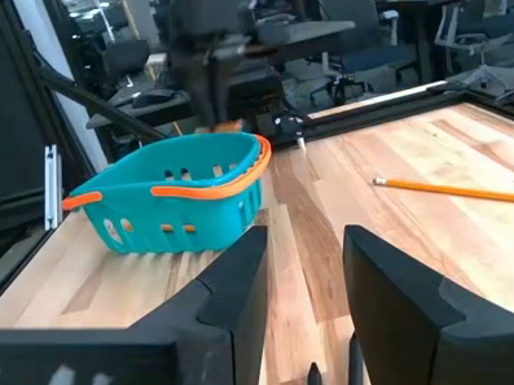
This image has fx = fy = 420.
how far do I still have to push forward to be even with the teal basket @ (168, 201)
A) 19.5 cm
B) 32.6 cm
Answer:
B
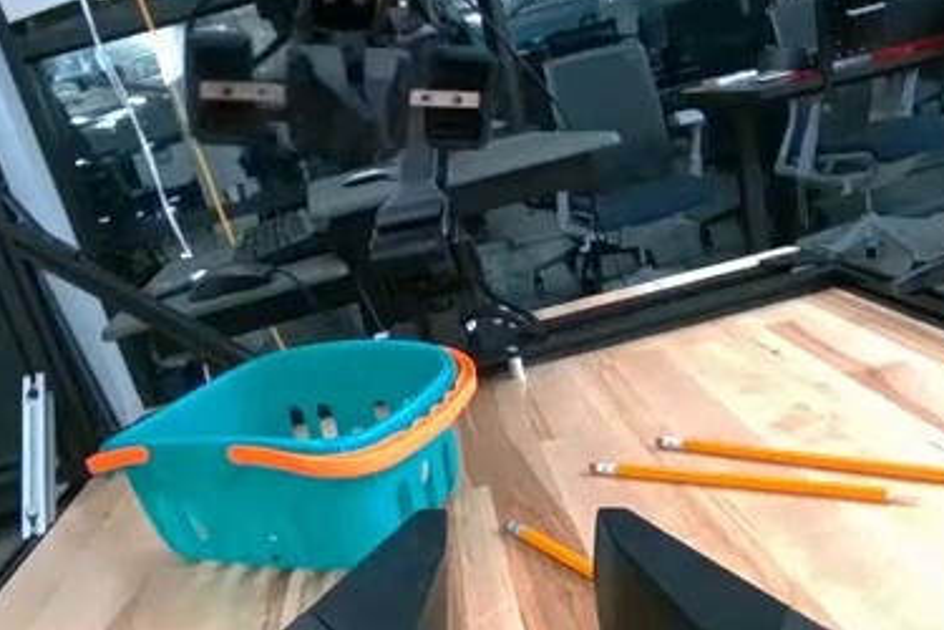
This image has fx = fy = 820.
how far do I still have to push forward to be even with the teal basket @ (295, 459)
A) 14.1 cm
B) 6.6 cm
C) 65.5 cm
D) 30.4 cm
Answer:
D
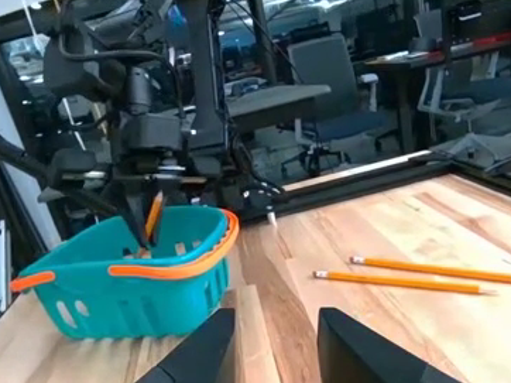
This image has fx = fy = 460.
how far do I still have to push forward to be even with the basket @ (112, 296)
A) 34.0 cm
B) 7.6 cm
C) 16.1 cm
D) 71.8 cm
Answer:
A
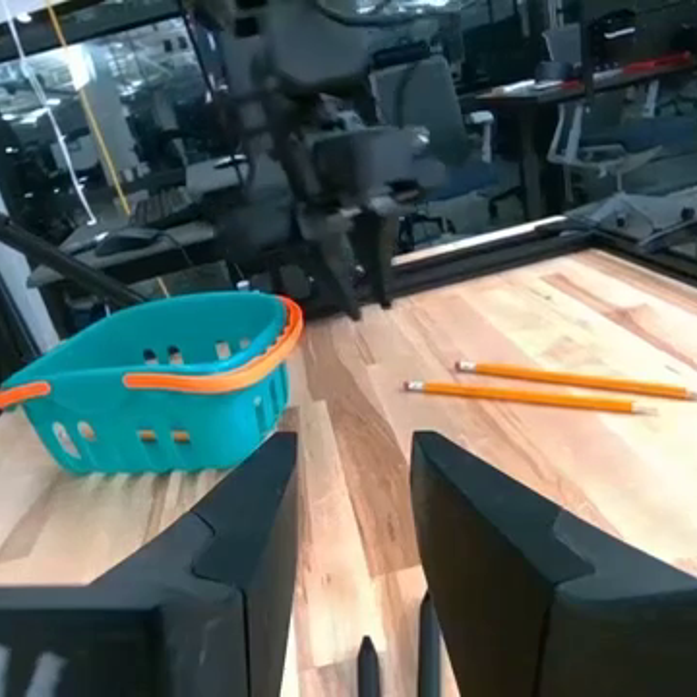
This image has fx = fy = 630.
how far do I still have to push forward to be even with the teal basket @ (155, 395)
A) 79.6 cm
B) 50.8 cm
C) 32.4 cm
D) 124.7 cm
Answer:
C
